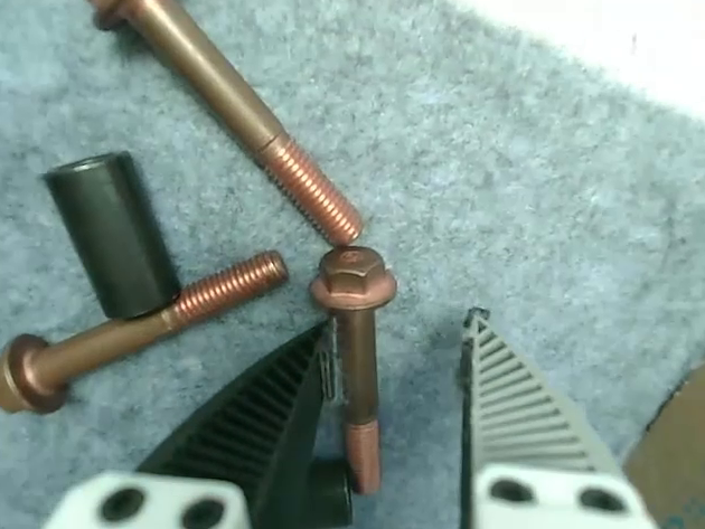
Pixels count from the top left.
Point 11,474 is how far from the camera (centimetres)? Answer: 13.9 cm
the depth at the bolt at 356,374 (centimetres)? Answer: 12.1 cm
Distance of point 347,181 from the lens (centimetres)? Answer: 12.1 cm
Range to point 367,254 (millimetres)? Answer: 116 mm
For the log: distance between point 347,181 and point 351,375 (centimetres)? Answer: 4.7 cm
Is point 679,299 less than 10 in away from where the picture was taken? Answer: yes
